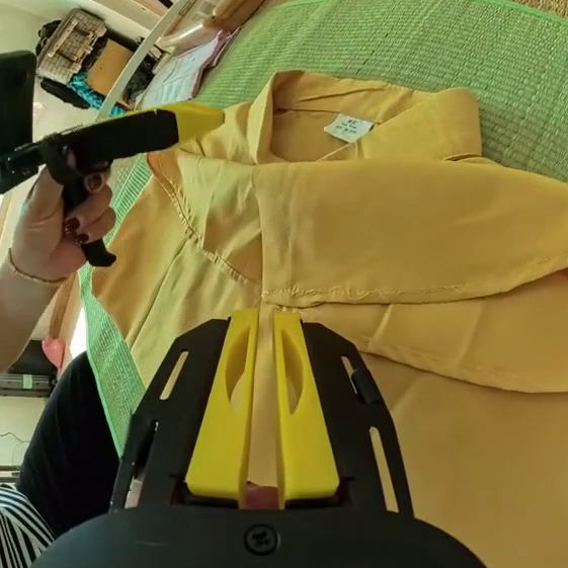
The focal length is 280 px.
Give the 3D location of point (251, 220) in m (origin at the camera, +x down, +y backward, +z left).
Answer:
(-0.076, -0.332, 0.038)

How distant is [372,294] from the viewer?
231 millimetres

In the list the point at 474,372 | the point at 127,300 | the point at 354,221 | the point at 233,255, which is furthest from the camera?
the point at 127,300

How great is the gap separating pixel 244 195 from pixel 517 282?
298 millimetres

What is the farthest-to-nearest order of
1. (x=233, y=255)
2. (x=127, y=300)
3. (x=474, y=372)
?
(x=127, y=300) > (x=233, y=255) > (x=474, y=372)

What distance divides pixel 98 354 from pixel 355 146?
694 mm

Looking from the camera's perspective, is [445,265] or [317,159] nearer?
[445,265]

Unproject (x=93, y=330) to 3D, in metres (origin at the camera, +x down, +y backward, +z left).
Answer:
(0.112, -0.643, 0.506)

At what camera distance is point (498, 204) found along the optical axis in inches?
7.09

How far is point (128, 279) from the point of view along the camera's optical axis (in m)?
0.524

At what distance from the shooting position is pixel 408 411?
0.629 feet

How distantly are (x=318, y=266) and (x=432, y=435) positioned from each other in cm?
17.4

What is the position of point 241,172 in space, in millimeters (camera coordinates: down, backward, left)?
(-143, -348, 52)

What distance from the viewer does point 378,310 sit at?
22.7 cm

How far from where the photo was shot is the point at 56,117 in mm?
2374

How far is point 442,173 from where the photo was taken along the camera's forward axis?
201mm

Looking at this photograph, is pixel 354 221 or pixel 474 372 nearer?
pixel 474 372

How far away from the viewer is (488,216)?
0.185 meters

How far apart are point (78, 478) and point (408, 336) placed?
2.521ft

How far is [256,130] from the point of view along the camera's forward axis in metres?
0.344

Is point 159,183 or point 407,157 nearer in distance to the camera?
point 407,157

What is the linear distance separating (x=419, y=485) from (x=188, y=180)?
52.6 cm
